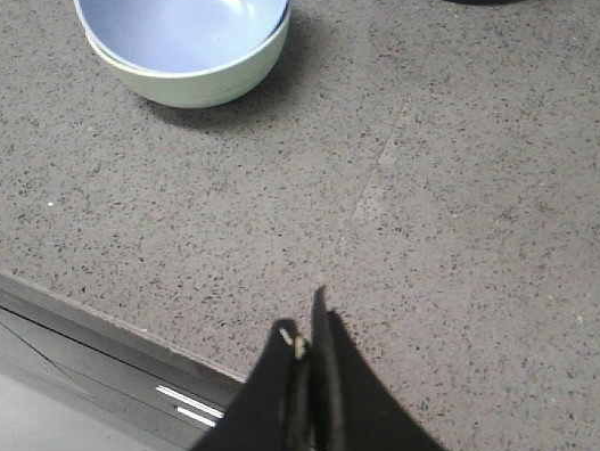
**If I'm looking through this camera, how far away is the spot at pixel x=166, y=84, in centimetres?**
33.0 centimetres

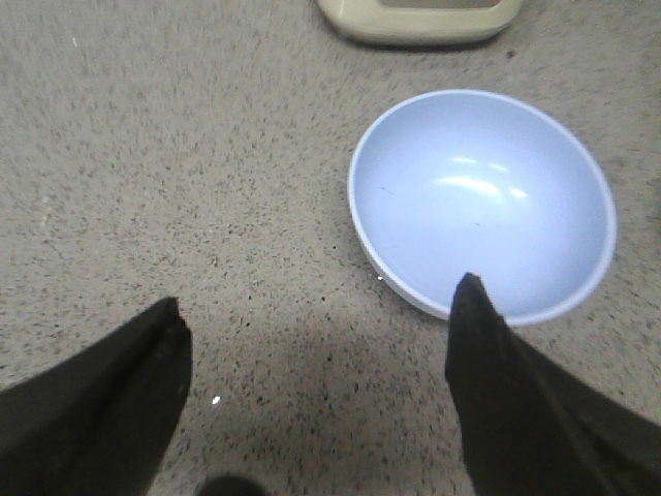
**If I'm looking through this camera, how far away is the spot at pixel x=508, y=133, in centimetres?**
29.4 centimetres

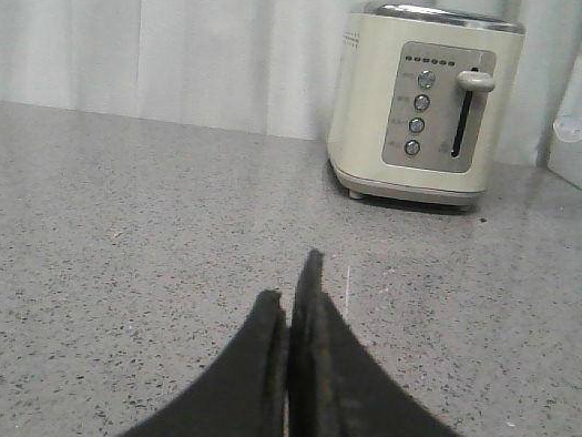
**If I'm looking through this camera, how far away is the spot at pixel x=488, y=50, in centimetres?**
46.1 centimetres

